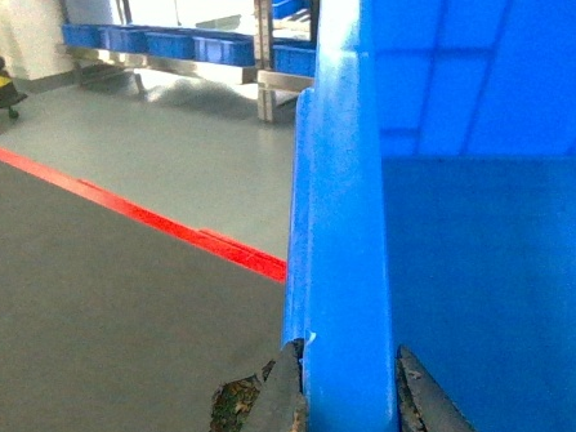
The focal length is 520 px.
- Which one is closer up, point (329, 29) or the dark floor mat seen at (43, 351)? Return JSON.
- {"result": "point (329, 29)"}
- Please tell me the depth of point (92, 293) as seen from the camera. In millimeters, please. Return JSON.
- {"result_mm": 559}
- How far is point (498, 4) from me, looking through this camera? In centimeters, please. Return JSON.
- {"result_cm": 24}
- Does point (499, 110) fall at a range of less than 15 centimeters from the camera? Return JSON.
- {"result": false}
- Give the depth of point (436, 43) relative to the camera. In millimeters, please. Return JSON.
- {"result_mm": 254}
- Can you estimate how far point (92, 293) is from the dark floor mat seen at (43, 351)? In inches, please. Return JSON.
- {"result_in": 3}
